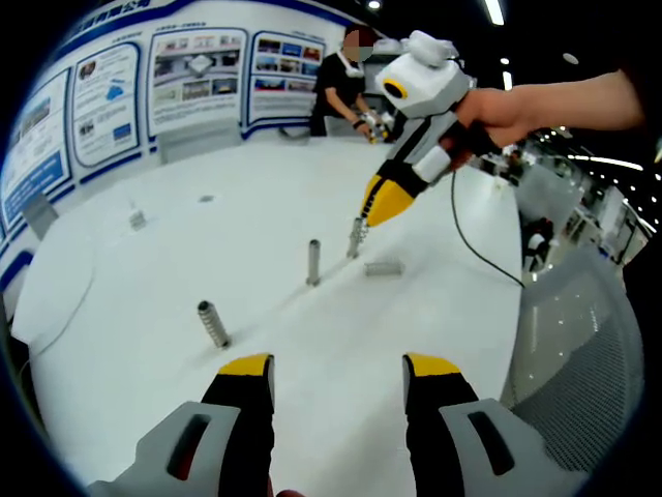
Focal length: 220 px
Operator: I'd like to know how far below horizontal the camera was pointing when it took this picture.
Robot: 36°
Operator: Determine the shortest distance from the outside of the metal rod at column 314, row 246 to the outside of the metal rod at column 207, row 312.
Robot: 0.109 m
